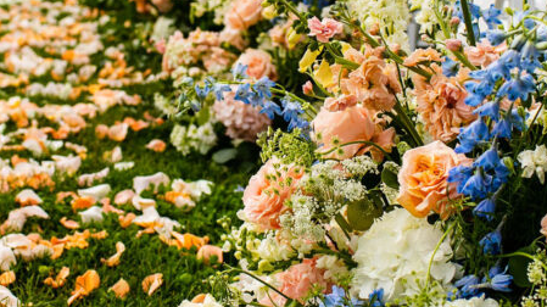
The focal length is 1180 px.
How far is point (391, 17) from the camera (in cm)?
146.7
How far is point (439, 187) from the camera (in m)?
1.297
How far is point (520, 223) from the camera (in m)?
1.342
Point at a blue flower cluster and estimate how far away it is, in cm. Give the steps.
Position in the image: (489, 137)
Endpoints: (470, 294), (528, 20)
Size in pixels = sqrt((528 - 470)**2 + (294 - 20)**2) = 280 px
Actual size ~ 30.0 cm
Depth = focal length * actual size / size in pixels = 1180 * 30.0 / 280 = 126.4 cm
